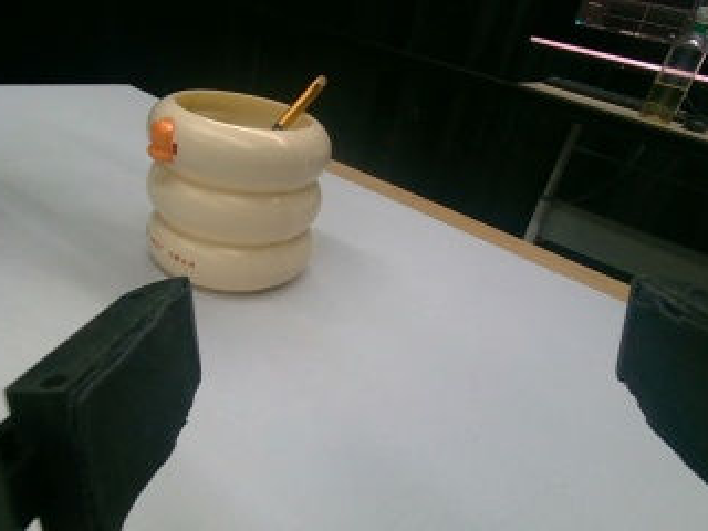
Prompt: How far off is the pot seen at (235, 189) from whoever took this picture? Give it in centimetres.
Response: 25.5 centimetres.

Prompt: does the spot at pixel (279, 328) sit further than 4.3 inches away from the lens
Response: Yep.

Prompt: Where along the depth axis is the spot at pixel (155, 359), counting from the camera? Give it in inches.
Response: 2.9 inches.

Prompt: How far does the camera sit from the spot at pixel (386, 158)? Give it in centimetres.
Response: 167.2 centimetres.

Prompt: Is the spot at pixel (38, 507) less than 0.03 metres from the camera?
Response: Nope.

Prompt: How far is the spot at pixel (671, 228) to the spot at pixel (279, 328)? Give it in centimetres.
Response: 167.3 centimetres.

